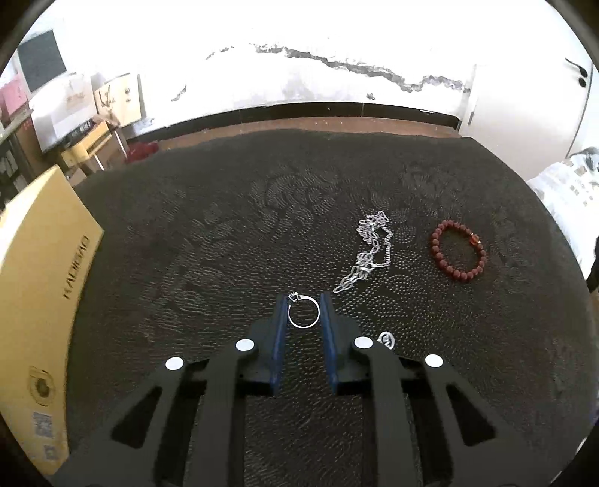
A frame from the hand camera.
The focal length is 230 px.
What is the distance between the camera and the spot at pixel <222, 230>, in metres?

0.201

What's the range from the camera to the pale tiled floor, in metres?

not in this picture

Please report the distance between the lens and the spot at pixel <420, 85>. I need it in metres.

1.141

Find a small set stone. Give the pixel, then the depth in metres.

<303, 312>, 0.155 m

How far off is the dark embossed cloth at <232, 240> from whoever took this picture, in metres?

0.194

